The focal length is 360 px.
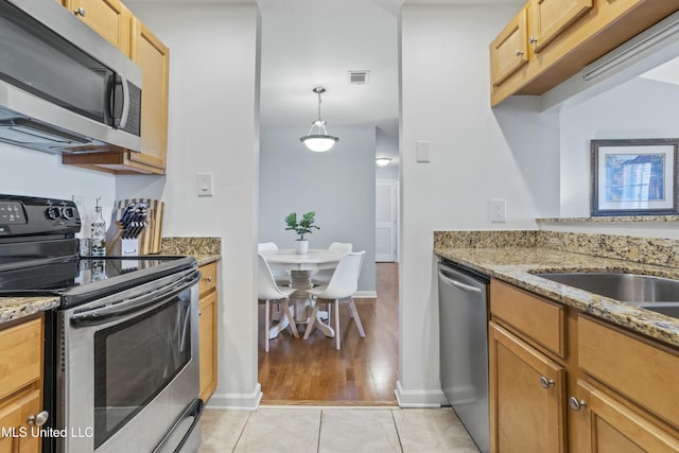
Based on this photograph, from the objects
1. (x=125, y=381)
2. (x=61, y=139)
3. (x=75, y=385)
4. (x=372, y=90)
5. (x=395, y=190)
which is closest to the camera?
(x=75, y=385)

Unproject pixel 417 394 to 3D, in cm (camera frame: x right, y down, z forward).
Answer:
(43, 93, 199)

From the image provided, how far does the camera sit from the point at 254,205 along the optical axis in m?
2.03

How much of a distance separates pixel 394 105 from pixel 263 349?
9.47ft

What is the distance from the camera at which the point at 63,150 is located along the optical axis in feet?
5.14

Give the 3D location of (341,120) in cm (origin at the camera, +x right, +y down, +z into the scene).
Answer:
(2, -137, 461)

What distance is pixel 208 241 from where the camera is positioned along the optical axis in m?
2.00

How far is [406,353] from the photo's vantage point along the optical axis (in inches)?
79.5

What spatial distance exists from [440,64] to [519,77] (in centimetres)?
47

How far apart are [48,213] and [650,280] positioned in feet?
7.18

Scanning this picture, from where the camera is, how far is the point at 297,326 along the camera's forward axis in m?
3.54

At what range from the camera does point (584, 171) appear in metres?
2.11

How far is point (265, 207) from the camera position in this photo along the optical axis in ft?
16.3

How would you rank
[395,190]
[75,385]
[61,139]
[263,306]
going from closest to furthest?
[75,385], [61,139], [263,306], [395,190]

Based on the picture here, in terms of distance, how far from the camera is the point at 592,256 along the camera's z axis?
165 centimetres

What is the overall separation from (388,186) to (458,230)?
7080 millimetres

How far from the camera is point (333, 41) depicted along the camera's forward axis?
261cm

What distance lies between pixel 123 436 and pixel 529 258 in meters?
1.63

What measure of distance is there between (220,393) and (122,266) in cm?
103

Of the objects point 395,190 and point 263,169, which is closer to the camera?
point 263,169

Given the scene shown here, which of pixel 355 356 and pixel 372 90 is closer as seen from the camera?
pixel 355 356

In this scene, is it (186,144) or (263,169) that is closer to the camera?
(186,144)

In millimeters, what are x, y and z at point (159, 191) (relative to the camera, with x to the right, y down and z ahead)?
(-1020, -199, 2031)
